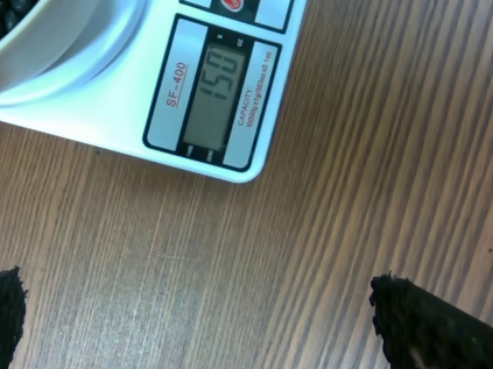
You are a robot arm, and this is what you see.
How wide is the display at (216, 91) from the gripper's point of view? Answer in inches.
0.8 inches
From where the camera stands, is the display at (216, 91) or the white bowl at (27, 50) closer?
The white bowl
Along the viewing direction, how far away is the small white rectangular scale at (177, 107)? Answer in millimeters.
187 millimeters
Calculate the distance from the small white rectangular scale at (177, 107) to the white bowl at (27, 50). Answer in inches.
3.3 inches
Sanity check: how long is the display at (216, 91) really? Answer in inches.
2.0 inches
